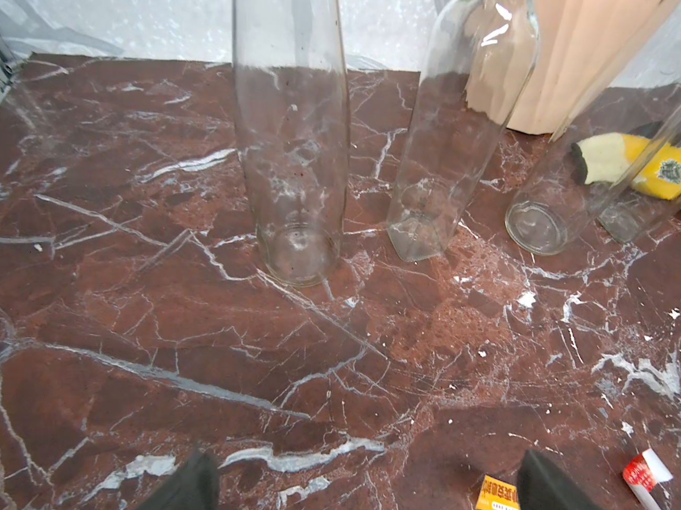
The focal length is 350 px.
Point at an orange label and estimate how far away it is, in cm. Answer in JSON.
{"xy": [497, 500], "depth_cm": 24.5}
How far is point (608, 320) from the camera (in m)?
0.34
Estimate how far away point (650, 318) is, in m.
0.35
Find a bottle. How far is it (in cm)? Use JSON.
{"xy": [483, 39], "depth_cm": 19.4}
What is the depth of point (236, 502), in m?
0.23
